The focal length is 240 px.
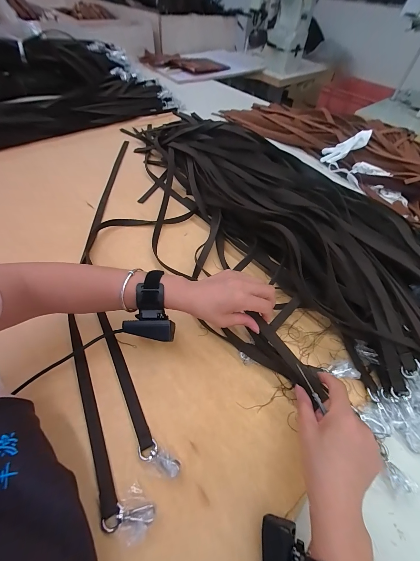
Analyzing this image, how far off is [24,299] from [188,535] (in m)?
0.320

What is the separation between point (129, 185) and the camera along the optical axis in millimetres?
637

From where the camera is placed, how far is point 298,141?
830mm

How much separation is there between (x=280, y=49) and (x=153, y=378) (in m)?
1.832

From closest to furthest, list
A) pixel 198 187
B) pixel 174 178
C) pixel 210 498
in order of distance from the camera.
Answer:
pixel 210 498
pixel 198 187
pixel 174 178

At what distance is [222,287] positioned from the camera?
1.073 ft

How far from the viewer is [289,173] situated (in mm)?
545

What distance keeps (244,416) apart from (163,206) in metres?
0.474

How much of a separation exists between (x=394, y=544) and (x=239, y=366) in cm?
24.6

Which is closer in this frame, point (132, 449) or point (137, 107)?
point (132, 449)

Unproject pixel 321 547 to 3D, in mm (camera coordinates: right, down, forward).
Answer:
(93, 223, 199)

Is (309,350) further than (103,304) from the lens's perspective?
Yes

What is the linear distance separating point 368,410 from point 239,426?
0.591 feet

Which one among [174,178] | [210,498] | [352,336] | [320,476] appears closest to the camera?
[320,476]

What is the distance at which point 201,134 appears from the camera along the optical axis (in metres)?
0.630

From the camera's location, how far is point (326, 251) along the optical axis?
0.383 metres

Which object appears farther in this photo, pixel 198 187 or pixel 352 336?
pixel 198 187

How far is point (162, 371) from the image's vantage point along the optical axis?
0.354 metres

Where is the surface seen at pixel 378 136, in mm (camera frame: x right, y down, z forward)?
(534, -456, 753)

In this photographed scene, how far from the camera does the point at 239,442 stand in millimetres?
305

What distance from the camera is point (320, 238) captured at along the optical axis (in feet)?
1.284

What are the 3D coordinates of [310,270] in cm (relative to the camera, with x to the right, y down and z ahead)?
(16.9, -1.6, 39.8)

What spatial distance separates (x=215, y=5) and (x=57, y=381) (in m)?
2.167
